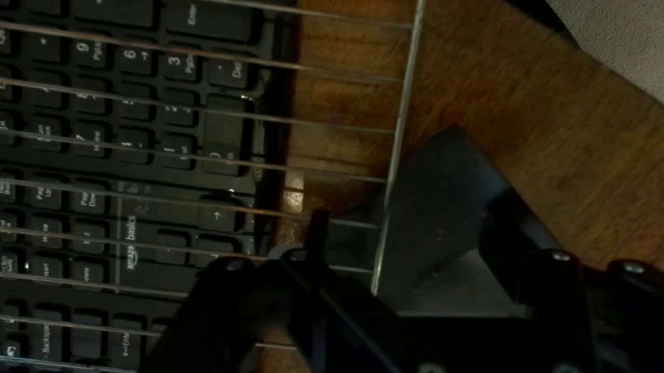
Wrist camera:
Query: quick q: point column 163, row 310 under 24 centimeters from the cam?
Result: yes
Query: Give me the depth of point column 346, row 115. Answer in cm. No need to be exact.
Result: 18 centimeters
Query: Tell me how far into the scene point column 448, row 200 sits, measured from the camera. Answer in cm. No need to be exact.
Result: 18 centimeters
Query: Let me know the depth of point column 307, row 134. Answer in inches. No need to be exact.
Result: 7 inches
